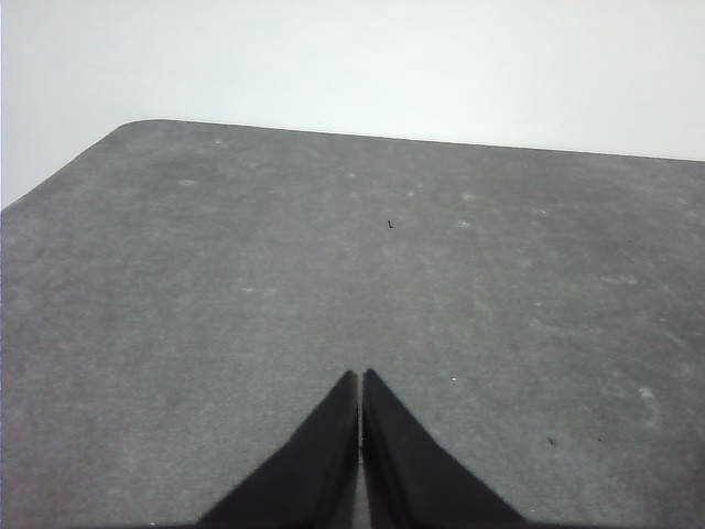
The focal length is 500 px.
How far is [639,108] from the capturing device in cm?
70.6

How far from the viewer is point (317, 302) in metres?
0.36

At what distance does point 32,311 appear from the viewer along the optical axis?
0.33m

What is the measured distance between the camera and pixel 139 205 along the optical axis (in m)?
0.47

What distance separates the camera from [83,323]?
1.062ft

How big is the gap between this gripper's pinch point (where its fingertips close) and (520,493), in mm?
164

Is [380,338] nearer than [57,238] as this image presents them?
Yes

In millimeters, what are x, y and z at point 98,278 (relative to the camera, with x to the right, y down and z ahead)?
(-192, 10, 367)

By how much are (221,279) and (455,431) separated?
0.674ft

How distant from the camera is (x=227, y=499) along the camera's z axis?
0.237 feet

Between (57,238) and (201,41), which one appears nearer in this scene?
(57,238)

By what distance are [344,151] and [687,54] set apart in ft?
1.57

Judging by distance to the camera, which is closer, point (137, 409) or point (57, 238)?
point (137, 409)

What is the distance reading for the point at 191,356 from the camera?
30.6 cm

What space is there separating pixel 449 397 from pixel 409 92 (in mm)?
502

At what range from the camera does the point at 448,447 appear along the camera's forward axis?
263 millimetres

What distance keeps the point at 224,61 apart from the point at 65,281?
1.333ft

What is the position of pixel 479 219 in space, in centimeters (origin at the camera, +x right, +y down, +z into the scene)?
(12.1, -4.6, 50.9)

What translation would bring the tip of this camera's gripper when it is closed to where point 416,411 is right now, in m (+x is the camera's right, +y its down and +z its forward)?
(0.031, 0.053, 0.159)

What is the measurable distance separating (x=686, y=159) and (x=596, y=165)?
0.17 meters

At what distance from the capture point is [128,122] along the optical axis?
68.9 centimetres

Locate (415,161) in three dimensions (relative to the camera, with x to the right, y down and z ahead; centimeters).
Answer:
(7.1, -13.3, 64.1)

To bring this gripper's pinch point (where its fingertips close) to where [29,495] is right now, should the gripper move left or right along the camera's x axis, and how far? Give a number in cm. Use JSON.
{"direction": "left", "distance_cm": 14.8}

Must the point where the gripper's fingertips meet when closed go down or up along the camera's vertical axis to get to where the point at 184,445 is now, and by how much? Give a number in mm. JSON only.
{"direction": "down", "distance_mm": 61}

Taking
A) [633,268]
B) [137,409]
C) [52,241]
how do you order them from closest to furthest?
[137,409], [52,241], [633,268]

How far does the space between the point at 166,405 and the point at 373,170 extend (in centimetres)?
40.2

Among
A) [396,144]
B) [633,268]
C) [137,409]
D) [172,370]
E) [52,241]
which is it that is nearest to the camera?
[137,409]
